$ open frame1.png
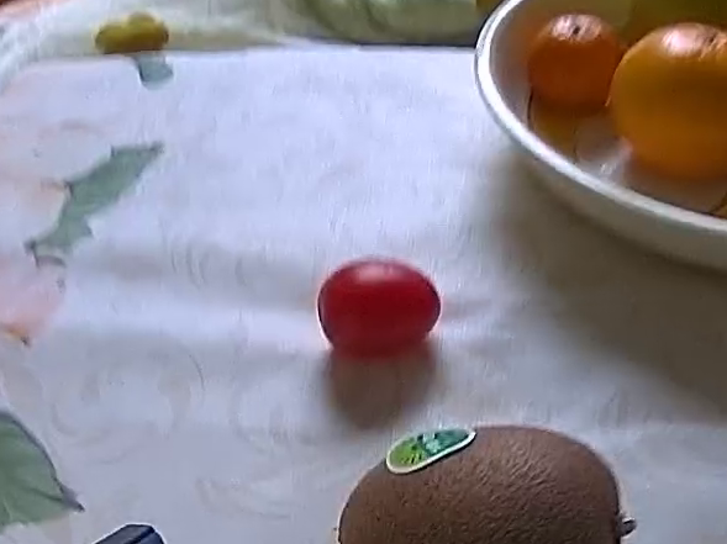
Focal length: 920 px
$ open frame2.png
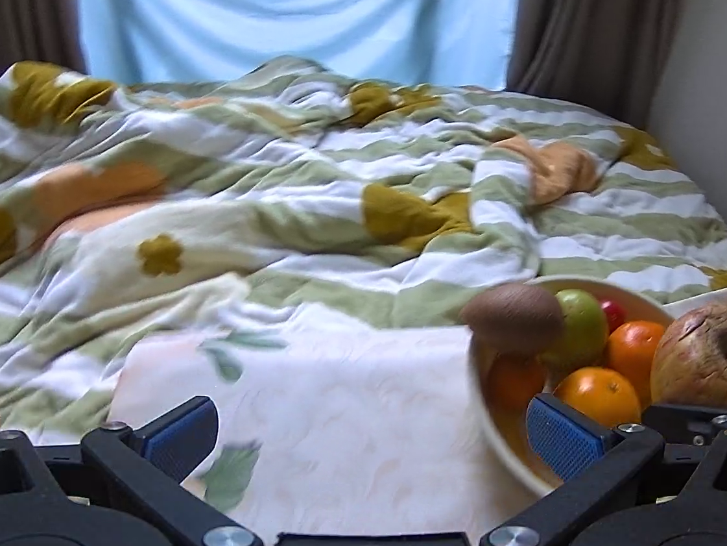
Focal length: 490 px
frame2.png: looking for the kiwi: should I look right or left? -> right
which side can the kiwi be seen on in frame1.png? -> right
